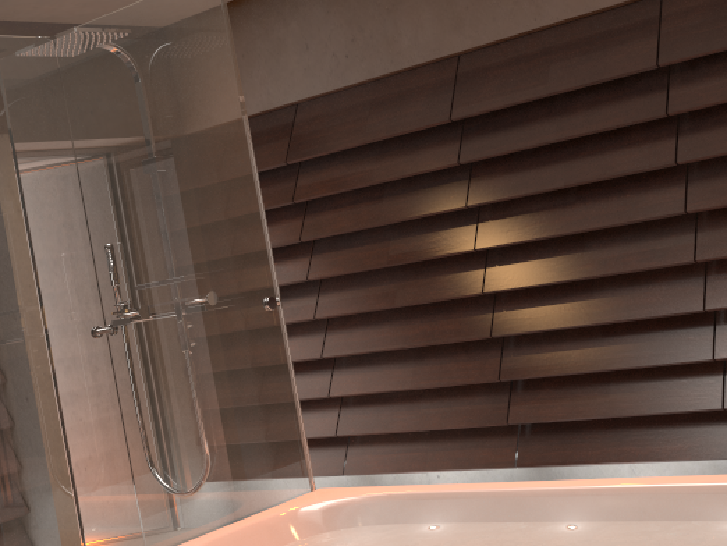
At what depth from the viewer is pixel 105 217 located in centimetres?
347

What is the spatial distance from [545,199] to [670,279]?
639 millimetres

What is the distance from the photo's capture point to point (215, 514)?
11.9 ft

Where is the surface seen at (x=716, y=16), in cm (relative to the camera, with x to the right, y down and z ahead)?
(132, -96, 457)

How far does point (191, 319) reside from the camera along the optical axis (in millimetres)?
3669

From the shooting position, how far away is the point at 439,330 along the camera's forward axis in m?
5.50

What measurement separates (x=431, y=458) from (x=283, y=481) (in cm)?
184

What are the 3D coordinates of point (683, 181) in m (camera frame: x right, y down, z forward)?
(1.23, -0.35, 4.73)

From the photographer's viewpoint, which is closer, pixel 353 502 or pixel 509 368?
pixel 353 502

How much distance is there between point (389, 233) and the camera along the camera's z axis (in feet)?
18.6

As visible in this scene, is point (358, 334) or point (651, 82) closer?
point (651, 82)

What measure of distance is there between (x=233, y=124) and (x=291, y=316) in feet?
7.31

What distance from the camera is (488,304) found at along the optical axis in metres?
5.38

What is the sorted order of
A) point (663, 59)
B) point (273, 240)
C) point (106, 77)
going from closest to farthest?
1. point (106, 77)
2. point (663, 59)
3. point (273, 240)

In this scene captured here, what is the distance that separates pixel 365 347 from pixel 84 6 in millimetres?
2632

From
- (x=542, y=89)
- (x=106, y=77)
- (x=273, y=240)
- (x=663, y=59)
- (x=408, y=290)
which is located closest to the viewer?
(x=106, y=77)

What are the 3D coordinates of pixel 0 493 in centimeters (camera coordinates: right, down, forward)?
(-120, 73, 412)

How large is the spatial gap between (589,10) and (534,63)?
1.09 feet

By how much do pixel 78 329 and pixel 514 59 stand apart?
2.53 m

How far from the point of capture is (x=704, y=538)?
287cm

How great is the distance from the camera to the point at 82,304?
11.1ft

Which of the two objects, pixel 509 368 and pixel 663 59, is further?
pixel 509 368

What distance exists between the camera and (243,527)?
11.8 ft
